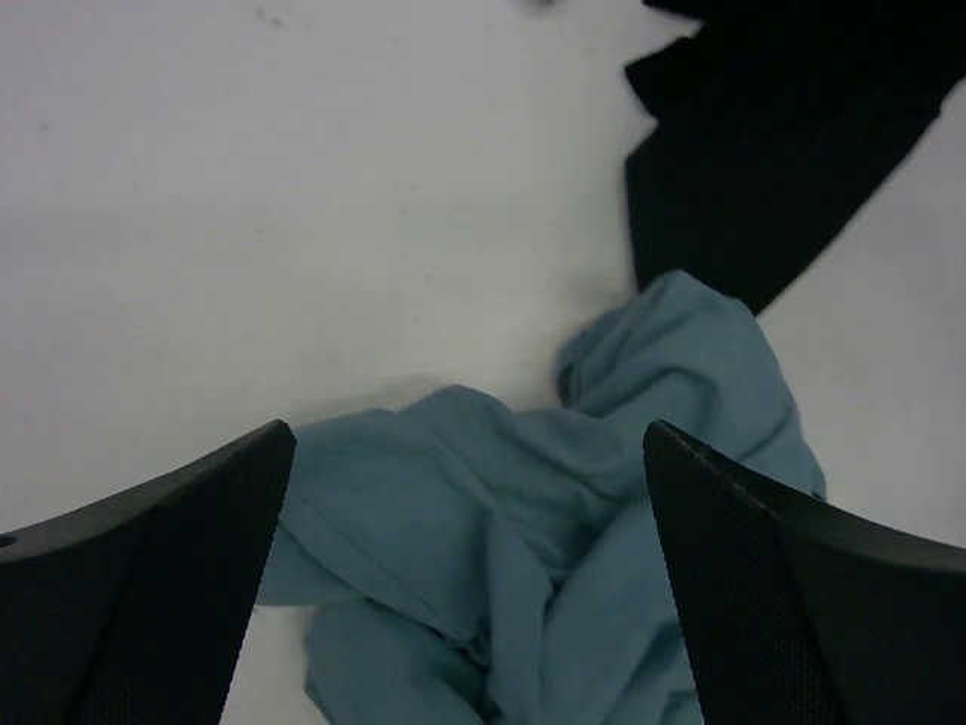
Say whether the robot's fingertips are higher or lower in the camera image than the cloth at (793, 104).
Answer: Lower.
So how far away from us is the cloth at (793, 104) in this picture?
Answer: 395mm.
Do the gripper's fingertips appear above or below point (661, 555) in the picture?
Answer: Above.
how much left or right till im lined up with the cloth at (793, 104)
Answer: Right by 214mm.
